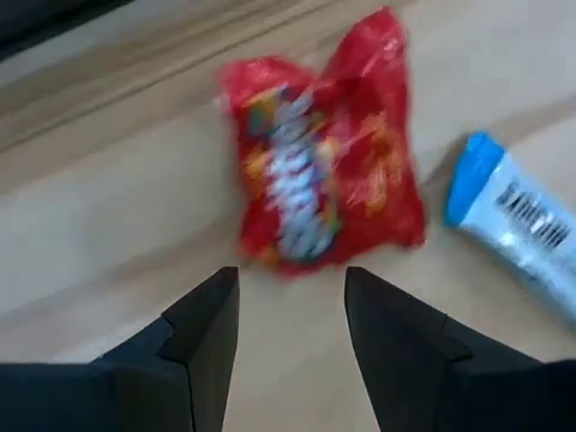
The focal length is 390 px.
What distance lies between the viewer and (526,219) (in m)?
0.144

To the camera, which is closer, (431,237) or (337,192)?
(337,192)

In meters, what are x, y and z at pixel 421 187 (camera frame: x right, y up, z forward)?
(0.048, 0.010, 0.145)

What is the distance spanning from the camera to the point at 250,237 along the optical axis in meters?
0.127

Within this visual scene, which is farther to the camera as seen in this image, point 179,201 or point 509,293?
point 509,293

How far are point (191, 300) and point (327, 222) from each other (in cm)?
5.8

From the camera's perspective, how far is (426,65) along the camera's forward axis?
5.46 inches

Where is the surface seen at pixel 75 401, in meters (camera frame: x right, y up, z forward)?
(-0.020, -0.017, 0.034)

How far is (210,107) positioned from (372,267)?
8.1 centimetres

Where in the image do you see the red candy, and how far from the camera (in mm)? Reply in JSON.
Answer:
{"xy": [322, 157], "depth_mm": 123}

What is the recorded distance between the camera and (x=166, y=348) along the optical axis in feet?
0.198

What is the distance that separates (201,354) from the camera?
0.062 metres

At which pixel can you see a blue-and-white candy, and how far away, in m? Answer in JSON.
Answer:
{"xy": [541, 238], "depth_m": 0.145}

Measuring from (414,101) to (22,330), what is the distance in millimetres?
161

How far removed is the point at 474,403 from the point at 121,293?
0.380 ft

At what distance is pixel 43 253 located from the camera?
12.8 centimetres

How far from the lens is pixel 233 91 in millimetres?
121

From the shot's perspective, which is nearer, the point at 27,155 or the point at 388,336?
the point at 388,336

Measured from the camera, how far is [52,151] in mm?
124
